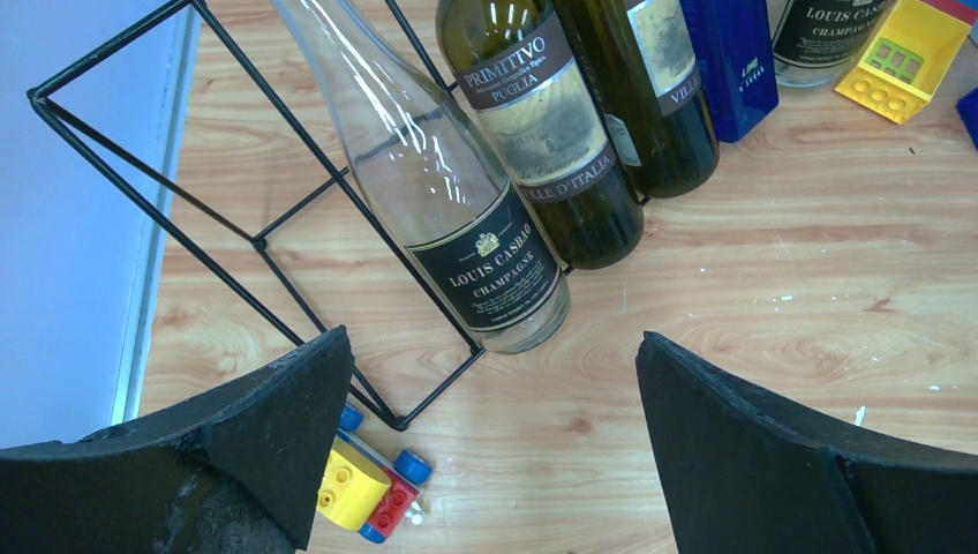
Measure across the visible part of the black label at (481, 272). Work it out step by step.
Physical span ~ 7.2 cm
Edge pixels: (445, 296), (541, 235)
Span in pixels = sqrt((541 - 445)**2 + (296 - 235)**2) = 114 px
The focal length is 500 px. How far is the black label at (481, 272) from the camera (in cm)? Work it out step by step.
Distance from the camera = focal length * physical span / span in pixels = 500 * 7.2 / 114 = 31.6 cm
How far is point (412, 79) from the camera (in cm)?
26.6
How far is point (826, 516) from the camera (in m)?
0.07
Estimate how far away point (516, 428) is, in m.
0.38
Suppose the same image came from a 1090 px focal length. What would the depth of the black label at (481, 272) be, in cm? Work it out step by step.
Distance from the camera = focal length * physical span / span in pixels = 1090 * 7.2 / 114 = 68.8 cm
